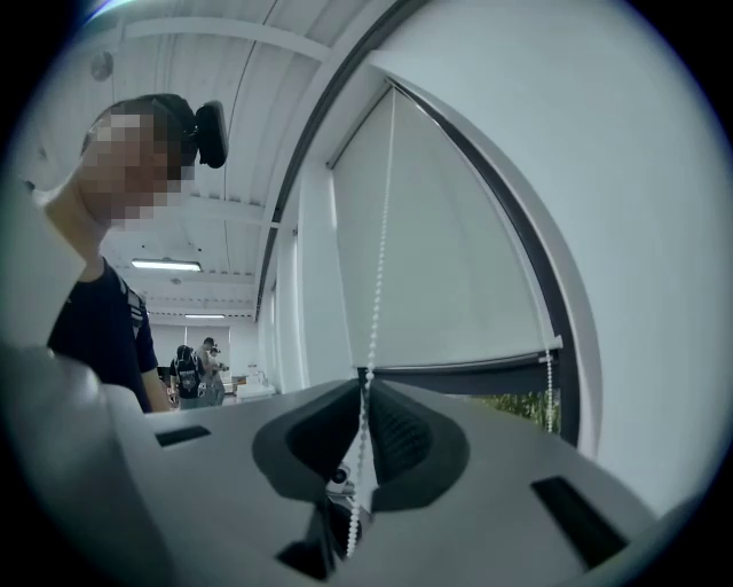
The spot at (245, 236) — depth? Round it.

approximately 211 centimeters

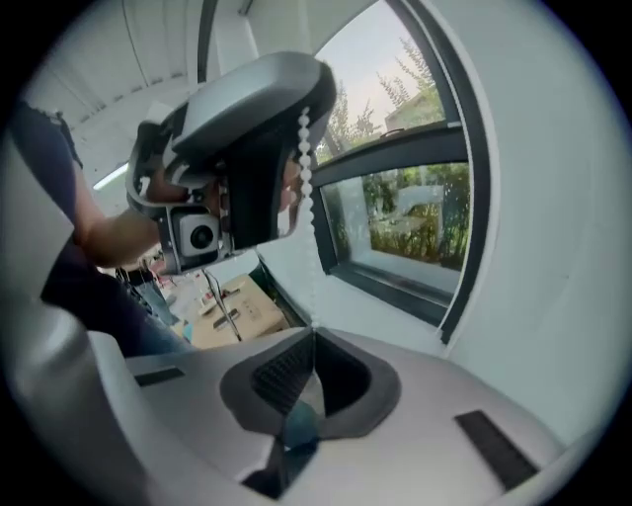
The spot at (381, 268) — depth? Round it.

approximately 86 centimeters

